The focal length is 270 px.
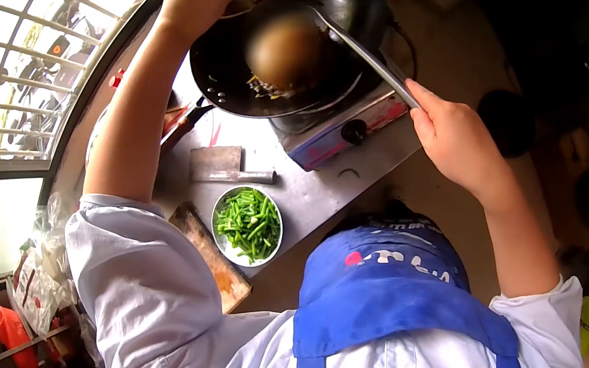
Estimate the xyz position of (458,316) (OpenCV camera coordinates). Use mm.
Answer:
(137, 115, 180)

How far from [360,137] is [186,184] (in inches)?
19.57

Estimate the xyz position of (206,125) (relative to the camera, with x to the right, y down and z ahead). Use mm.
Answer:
(-250, -164, 717)

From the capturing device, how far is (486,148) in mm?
214

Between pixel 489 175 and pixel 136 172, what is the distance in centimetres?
35.5

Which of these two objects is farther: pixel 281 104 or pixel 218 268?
pixel 218 268

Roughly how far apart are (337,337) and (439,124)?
0.744 ft

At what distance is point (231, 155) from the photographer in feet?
2.209

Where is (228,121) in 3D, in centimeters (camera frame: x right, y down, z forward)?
(-18.4, -16.9, 71.3)

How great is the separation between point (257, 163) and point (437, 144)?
1.574 ft

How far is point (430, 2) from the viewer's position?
3.234ft

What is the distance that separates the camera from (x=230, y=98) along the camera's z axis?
46.6 centimetres

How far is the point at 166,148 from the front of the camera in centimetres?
44.3

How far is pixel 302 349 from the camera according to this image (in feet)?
0.653

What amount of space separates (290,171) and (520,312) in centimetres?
54.8

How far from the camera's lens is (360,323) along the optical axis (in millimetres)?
200

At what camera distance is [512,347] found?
0.476ft

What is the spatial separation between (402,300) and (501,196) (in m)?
0.142

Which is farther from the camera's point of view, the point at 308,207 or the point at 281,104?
the point at 308,207

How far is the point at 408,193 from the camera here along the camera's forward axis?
1.206 metres
